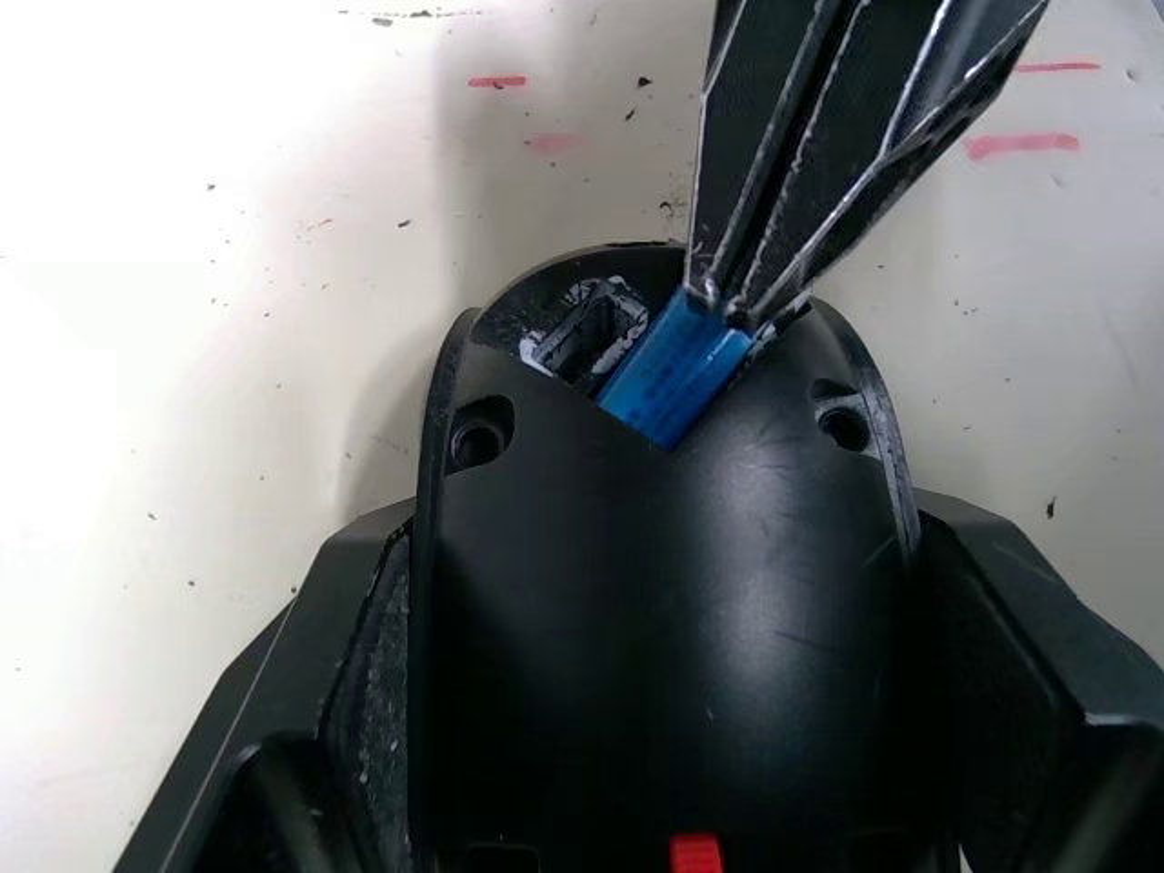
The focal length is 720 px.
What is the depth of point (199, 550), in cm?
10.4
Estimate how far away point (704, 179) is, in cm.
7.4
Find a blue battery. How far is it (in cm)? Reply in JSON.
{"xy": [677, 364], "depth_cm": 7.7}
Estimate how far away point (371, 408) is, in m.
0.113
